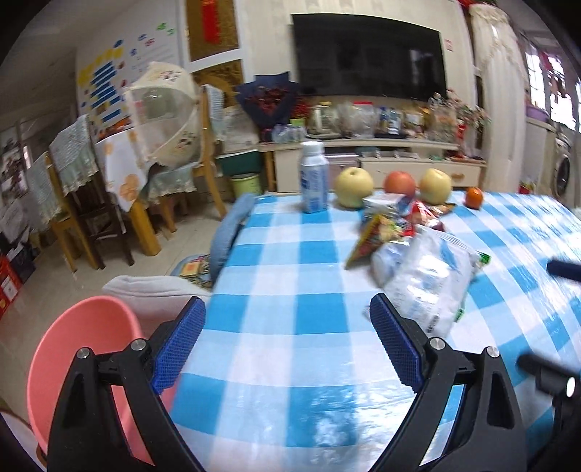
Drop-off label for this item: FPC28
Prompt: From where this photo was taken, how far away is the red apple located at x=399, y=183? Answer in m. No need to be exact. Return JSON.
Response: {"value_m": 0.40}

Prompt: If I drew a straight line from the spot located at x=474, y=197 to the blue-and-white checked tablecloth located at x=290, y=265, how long would it be? Answer in m. No need to be exact. Return JSON.
Response: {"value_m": 0.44}

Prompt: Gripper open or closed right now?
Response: Open

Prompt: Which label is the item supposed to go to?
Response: FPC28

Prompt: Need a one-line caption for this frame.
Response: A robot gripper faces a dining table with fruit and snack packets in a cluttered living room.

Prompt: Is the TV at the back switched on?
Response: No

